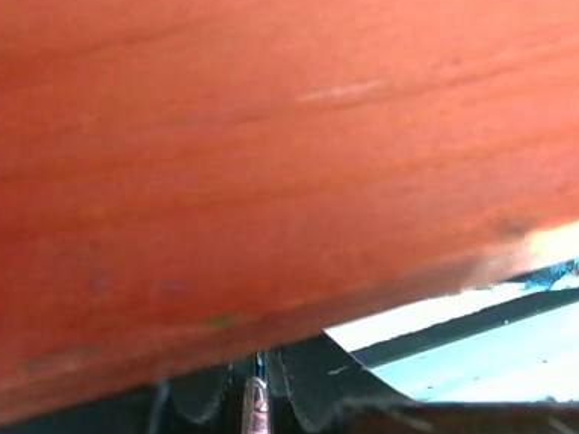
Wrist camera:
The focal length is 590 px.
The z-distance from the camera to the point at (316, 374) is 3.3 inches.
Along the camera's viewing axis, the point at (6, 431) is 1.3 inches out.
Taking depth into account, the point at (186, 433) and the point at (321, 418) are 0.4 inches apart.
Relative to the camera, the point at (186, 433) sits at a depth of 1.8 inches.
